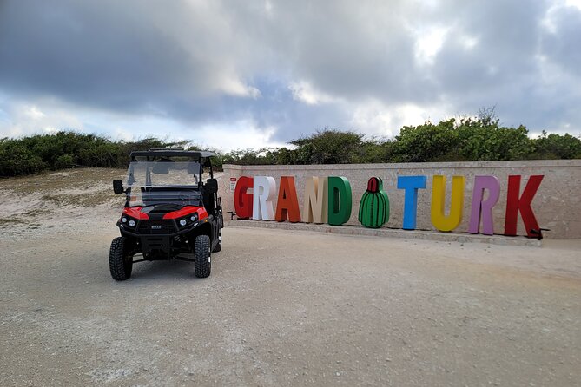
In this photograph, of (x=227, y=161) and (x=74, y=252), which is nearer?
(x=74, y=252)

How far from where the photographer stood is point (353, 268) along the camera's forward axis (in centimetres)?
607

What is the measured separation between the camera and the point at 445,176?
11.0 metres

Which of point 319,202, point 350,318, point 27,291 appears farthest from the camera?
point 319,202

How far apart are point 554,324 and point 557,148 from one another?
42.9 feet

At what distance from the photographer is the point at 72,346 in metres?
3.31

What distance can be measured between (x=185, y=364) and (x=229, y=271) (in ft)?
9.63

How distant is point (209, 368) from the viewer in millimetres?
2924

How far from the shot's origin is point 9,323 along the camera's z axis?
12.7ft

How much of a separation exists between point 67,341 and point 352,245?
20.6 feet

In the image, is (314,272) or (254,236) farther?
(254,236)

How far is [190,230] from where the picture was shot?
5312mm

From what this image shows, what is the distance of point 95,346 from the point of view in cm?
331

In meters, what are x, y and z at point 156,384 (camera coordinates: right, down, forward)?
(-1.04, 1.50, 2.70)

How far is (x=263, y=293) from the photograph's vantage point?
4.74 metres

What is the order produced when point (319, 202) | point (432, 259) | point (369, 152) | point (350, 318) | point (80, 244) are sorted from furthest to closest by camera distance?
point (369, 152) > point (319, 202) > point (80, 244) > point (432, 259) > point (350, 318)

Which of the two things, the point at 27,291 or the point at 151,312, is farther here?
the point at 27,291

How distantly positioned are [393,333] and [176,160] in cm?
467

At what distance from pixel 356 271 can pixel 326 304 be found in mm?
1693

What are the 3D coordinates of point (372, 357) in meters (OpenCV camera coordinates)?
(0.72, 1.46, 3.06)

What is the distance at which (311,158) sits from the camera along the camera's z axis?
1733 cm

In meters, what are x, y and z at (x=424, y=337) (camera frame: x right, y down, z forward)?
(1.33, 1.43, 3.42)

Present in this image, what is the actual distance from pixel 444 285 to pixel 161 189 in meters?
4.92
